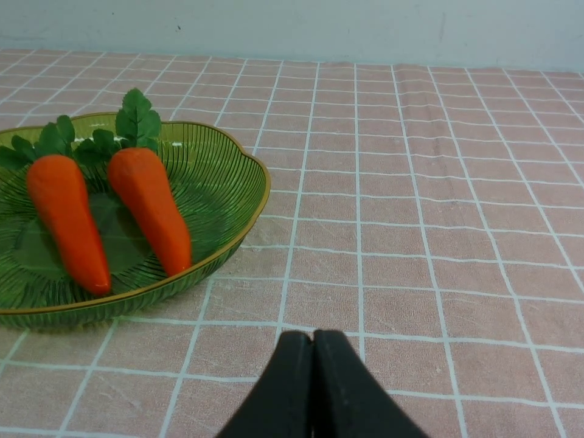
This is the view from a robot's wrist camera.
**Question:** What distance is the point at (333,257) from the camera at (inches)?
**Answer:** 15.6 inches

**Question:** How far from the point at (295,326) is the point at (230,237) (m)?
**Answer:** 0.089 metres

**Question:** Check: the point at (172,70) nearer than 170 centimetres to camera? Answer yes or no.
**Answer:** yes

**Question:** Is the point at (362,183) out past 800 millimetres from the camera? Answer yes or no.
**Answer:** no

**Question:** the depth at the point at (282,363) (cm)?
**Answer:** 9.8 centimetres

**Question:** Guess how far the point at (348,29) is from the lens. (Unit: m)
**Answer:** 0.742 metres

